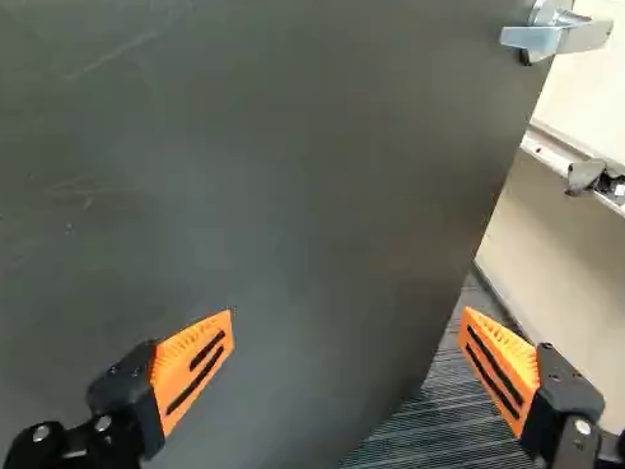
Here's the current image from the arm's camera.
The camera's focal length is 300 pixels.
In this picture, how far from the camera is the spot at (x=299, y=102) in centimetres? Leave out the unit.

23.2

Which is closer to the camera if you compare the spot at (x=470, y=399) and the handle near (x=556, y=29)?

handle near (x=556, y=29)

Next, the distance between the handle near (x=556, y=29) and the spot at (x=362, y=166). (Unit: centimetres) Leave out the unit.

21.8

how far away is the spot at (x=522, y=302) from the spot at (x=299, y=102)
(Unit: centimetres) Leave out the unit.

124.7

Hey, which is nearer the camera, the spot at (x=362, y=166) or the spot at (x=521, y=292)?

spot at (x=362, y=166)

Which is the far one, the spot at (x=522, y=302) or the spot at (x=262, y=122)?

spot at (x=522, y=302)

